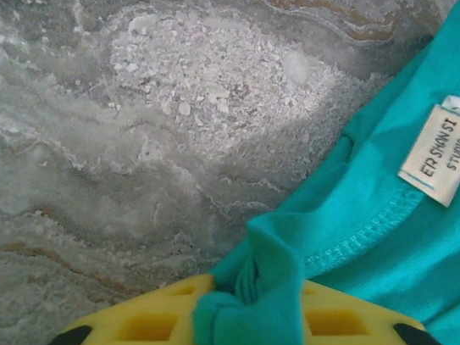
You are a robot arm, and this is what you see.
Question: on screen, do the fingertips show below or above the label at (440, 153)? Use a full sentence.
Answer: The fingertips appear below the label at (440, 153) in the picture.

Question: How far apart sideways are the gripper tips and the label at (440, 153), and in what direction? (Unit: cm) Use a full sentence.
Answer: To line the gripper up with the label at (440, 153), it needs to move 5.9 centimeters to the right.

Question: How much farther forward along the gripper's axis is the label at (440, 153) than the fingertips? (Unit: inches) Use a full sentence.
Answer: The axial distance from the jaws to the label at (440, 153) is 0.8 inches.

